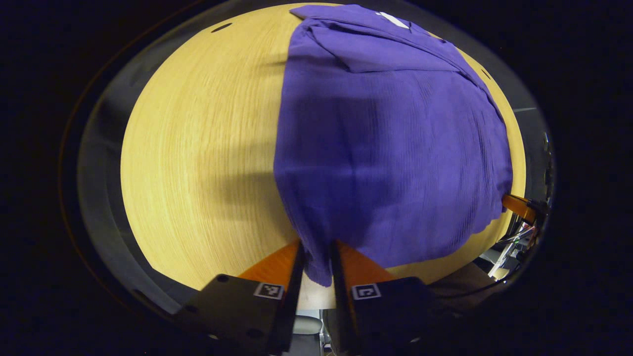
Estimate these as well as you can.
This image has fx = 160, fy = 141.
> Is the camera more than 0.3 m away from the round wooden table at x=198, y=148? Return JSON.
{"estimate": false}
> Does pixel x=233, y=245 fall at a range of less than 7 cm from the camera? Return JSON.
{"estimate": false}
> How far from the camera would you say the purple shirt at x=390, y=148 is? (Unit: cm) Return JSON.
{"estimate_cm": 13.1}
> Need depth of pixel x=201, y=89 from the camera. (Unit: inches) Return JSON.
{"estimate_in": 4.8}
